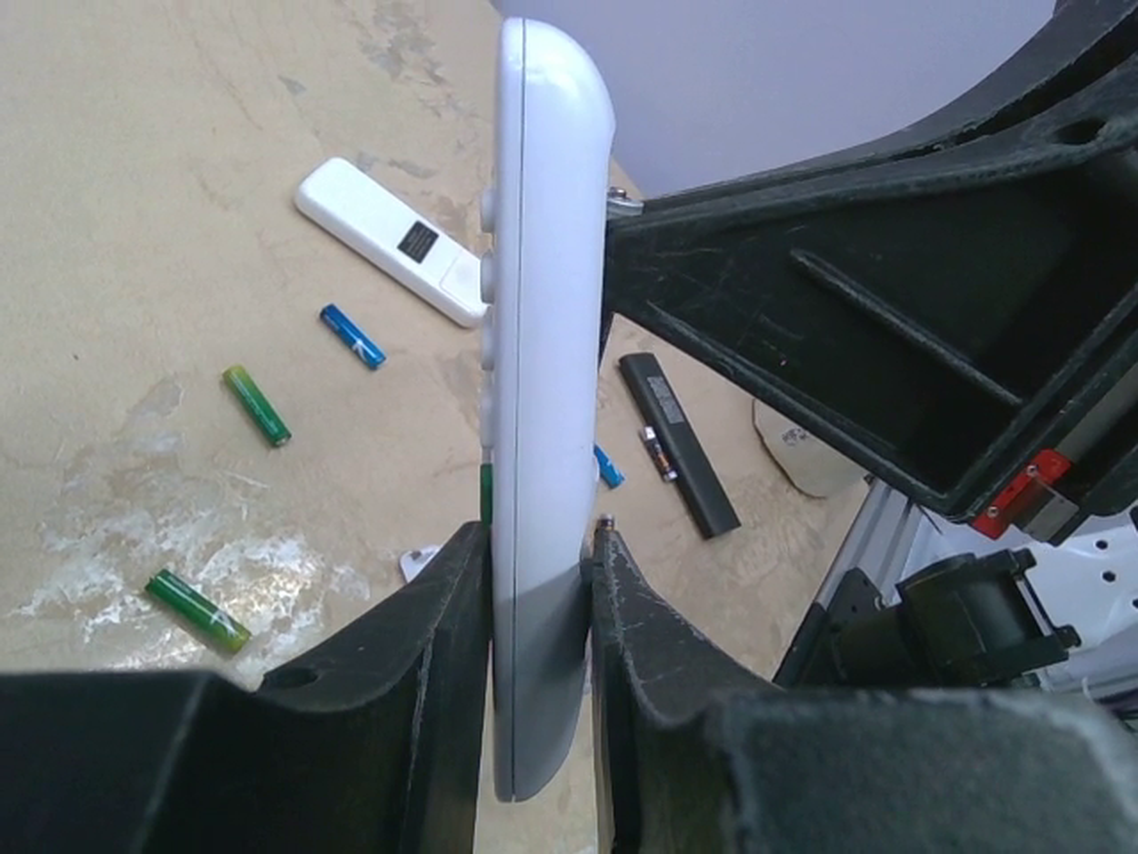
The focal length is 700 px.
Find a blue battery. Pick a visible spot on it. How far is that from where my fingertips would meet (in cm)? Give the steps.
Where the fingertips would meet: at (541, 547), depth ≈ 14.8 cm
Blue battery: at (333, 319), depth ≈ 38.3 cm
Forward = object depth - fingertip depth = 38.3 - 14.8 = 23.5 cm
Right of the fingertips ≈ -12.9 cm
Down from the fingertips ≈ -8.7 cm
Distance = √(forward² + right² + down²) = √(23.5² + (-12.9)² + (-8.7)²) = 28.2 cm
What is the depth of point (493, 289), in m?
0.104
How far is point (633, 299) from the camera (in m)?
0.123
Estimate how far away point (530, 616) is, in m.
0.121
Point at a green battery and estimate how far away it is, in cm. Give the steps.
Location: (239, 381)
Edge pixels: (229, 367), (284, 442)
Size in pixels = √((284 - 229)² + (442 - 367)²) = 93 px
Physical size ≈ 4.4 cm
Depth = focal length × physical size / size in pixels = 700 × 4.4 / 93 = 33.1 cm
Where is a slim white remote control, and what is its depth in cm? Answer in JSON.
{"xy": [342, 200], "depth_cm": 41.9}
